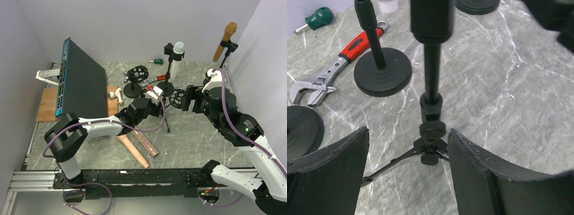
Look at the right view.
> Where does the tripod stand at pixel column 432, row 112 sit, left or right, with respect to the gripper? Tell me briefly.
Right, that's it.
> Along the gripper's axis, how far is the tripod stand at pixel column 432, row 112 ahead of the jaws in cm? Tell me briefly.
Something like 1.5cm.
